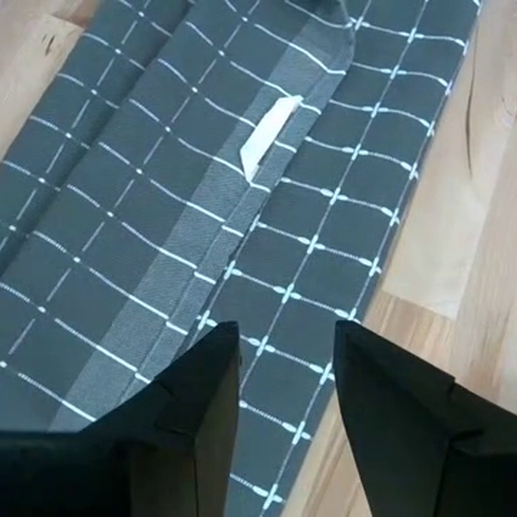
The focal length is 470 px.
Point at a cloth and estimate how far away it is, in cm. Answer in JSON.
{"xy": [127, 246], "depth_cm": 25.9}
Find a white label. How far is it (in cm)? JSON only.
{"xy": [269, 132], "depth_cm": 28.3}
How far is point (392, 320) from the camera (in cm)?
26.5
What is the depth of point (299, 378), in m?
0.24
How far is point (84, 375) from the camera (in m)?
0.24
